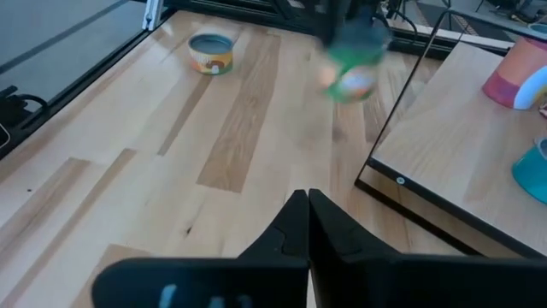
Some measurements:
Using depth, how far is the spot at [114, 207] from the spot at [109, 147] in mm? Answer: Close to 80 mm.
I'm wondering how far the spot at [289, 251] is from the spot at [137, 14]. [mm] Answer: I'd say 609 mm.
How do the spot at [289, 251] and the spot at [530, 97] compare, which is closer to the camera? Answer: Should be the spot at [289, 251].
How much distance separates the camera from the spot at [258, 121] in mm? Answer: Depth: 353 mm.
